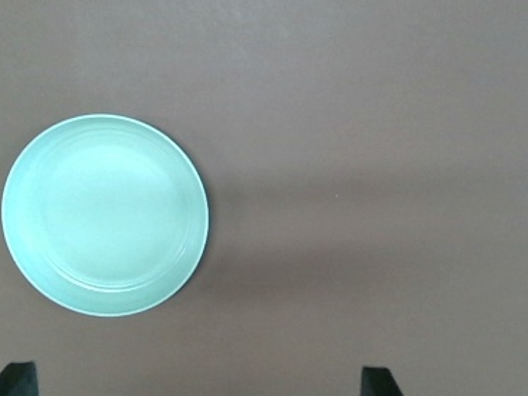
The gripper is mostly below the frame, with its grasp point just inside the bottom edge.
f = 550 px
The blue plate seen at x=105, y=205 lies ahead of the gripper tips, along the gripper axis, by 38 centimetres.
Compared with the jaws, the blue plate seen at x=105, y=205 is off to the left.
